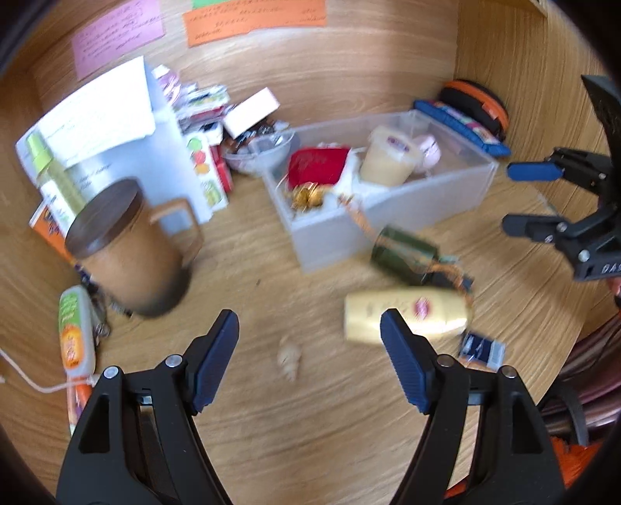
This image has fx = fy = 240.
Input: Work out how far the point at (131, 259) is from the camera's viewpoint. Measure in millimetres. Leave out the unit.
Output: 146
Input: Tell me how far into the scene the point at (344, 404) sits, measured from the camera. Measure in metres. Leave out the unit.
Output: 0.149
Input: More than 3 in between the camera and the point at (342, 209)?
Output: Yes
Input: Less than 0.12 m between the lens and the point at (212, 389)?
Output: Yes
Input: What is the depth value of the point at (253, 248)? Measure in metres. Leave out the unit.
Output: 0.249
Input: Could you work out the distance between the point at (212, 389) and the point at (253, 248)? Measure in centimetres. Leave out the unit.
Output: 18.8
